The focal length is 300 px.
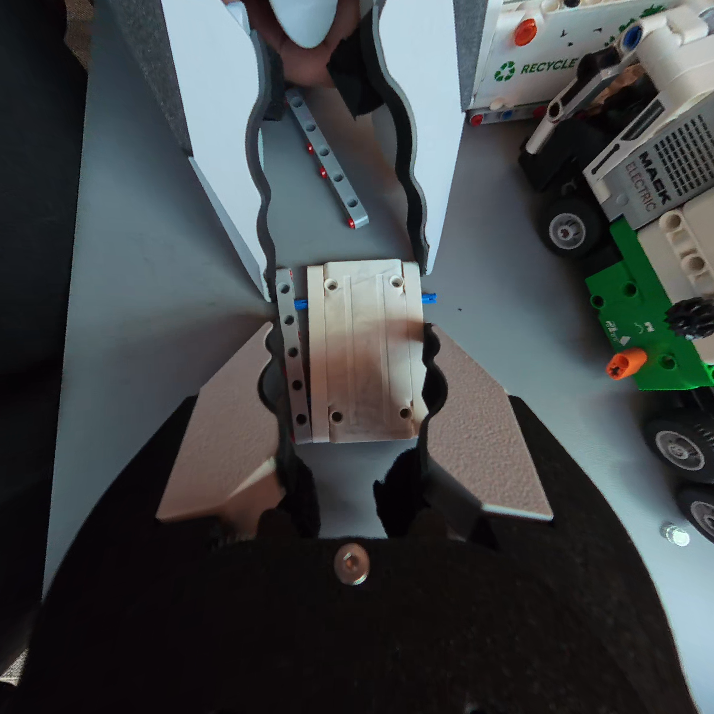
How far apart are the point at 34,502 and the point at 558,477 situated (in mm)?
213

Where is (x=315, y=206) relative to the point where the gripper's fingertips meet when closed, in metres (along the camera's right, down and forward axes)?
(-0.021, -0.066, 0.009)

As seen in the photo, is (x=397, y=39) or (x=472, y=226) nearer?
(x=397, y=39)

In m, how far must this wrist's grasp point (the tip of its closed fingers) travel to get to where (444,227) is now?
0.07

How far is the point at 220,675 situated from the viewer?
0.04 m

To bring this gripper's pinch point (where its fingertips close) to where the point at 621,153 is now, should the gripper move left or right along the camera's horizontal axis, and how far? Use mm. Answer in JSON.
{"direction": "right", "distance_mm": 96}

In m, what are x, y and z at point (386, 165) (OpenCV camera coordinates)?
(0.016, -0.105, 0.164)

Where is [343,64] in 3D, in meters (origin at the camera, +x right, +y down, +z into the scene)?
(-0.005, -0.110, 0.113)

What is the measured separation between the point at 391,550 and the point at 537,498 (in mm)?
35

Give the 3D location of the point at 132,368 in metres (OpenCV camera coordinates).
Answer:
(-0.113, 0.006, 0.150)

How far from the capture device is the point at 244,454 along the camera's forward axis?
7.3 cm

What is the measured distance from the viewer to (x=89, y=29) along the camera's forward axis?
0.580 feet

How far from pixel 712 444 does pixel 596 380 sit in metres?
0.04

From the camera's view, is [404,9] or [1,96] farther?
[1,96]

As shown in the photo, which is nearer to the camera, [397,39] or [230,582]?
[230,582]

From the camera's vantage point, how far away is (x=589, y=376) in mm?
150

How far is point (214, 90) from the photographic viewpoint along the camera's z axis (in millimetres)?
95

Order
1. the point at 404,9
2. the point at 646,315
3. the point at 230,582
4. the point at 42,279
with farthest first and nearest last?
the point at 42,279 > the point at 646,315 > the point at 404,9 > the point at 230,582

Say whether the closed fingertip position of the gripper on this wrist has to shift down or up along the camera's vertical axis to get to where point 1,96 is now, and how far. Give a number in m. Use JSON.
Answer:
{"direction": "up", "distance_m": 0.096}

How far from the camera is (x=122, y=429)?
14.7 centimetres

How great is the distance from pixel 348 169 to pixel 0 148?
0.15m

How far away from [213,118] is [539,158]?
0.14 meters

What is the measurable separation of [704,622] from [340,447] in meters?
0.18

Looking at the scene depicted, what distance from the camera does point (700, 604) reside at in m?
0.14

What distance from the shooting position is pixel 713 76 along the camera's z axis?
86mm

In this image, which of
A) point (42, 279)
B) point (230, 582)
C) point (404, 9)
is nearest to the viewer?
point (230, 582)

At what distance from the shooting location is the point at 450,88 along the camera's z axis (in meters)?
0.10
